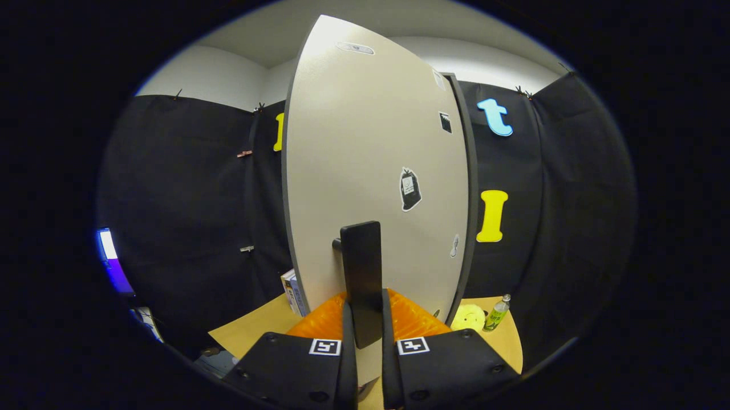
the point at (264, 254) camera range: 980 mm
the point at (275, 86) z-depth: 1008 mm
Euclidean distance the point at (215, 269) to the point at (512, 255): 1707 mm
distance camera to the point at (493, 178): 818 mm
